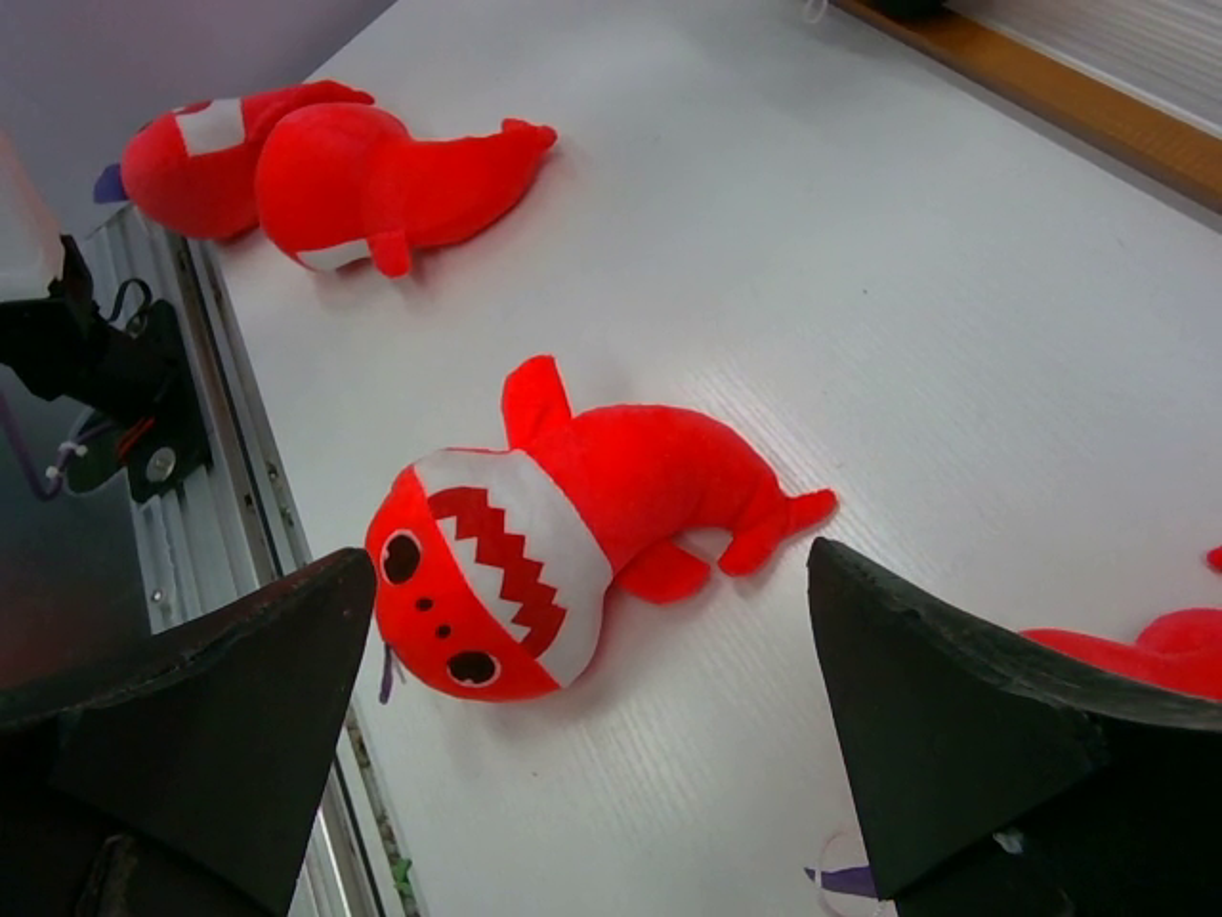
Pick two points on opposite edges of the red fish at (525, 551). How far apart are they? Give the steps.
Physical size ≈ 17.0 cm
Edges: (394, 649), (707, 416)
Size in pixels = √((707 - 394)² + (649 - 416)²) = 390 px
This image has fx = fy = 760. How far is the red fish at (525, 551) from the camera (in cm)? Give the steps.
Depth = focal length · physical size / size in pixels = 760 · 17.0 / 390 = 33.1 cm
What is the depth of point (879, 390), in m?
0.371
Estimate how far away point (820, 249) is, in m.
0.416
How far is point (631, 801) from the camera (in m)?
0.342
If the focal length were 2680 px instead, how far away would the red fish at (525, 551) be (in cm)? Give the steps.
Depth = focal length · physical size / size in pixels = 2680 · 17.0 / 390 = 116.8 cm
